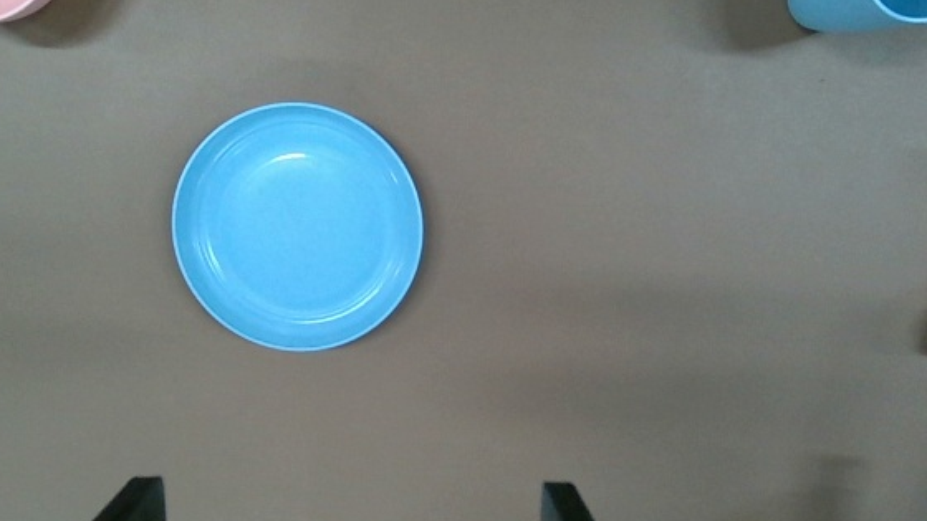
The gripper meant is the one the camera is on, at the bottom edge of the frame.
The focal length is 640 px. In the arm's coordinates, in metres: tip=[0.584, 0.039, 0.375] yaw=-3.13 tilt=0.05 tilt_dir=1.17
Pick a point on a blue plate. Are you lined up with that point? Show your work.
Blue plate: pixel (295, 204)
Spot straight below the gripper: (392, 265)
Error right in the picture ≈ -0.078 m
Error up in the picture ≈ 0.050 m
Picture right, in the arm's axes = (cos(yaw), sin(yaw)) = (cos(-3.13), sin(-3.13)) = (-1.000, -0.012)
Picture up, in the arm's axes = (-sin(yaw), cos(yaw)) = (0.012, -1.000)
Move = error right · picture right + error up · picture up = -0.078 · (-1.000, -0.012) + 0.050 · (0.012, -1.000) = (0.079, -0.049) m
New position = tip + move = (0.584, 0.039) + (0.079, -0.049) = (0.663, -0.010) m
Length of the move = √(0.079² + (-0.049)²) = 0.093 m
Lined up (within 0.02 m)? 0.093 ≥ 0.02, so no
